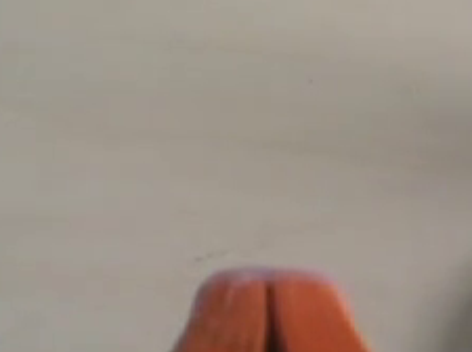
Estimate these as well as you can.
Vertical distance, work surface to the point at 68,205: 0 mm
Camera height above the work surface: 269 mm
